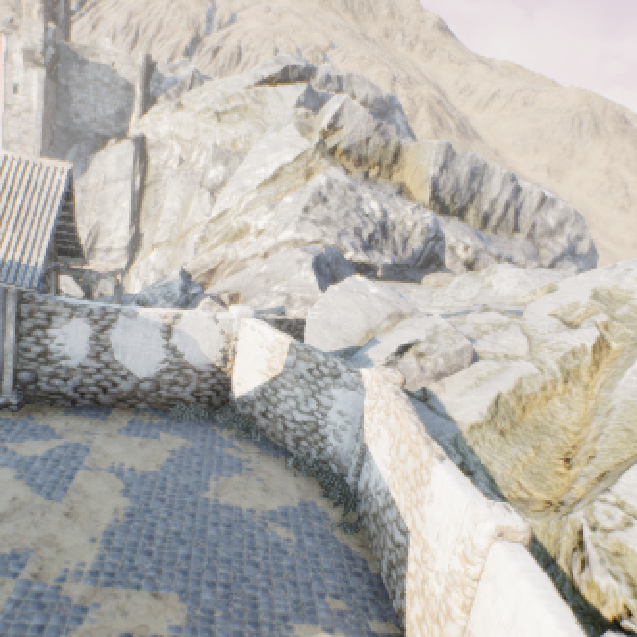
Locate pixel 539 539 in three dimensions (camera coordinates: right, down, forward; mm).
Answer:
(3837, 3871, 10569)

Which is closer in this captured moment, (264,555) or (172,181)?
(264,555)

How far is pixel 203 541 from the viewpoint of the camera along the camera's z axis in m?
11.6

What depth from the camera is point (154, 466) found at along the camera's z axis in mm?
14311

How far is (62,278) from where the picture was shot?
101 feet

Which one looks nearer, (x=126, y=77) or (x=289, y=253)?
(x=289, y=253)

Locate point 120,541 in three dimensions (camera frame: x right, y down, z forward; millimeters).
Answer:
(-3738, 4216, 11111)

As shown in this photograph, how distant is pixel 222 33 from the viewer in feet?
270

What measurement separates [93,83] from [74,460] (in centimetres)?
4177

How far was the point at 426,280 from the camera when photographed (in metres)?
31.0

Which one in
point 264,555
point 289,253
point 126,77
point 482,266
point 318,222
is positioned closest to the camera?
point 264,555

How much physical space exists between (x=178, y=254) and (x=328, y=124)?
1201 cm

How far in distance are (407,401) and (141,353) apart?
8228 millimetres

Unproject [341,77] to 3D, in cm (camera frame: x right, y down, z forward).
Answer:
(182, -1980, 5348)

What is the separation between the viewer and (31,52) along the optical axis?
1731 inches

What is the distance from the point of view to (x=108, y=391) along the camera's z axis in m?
17.2

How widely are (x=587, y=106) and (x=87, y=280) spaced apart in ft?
259

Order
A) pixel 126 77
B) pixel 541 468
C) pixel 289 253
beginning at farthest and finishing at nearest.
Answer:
pixel 126 77 > pixel 289 253 > pixel 541 468

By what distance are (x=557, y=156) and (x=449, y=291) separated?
58.4 meters

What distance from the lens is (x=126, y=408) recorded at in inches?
687

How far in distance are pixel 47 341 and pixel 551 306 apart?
1564 cm

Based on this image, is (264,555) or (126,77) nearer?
(264,555)

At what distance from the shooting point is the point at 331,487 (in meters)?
14.7
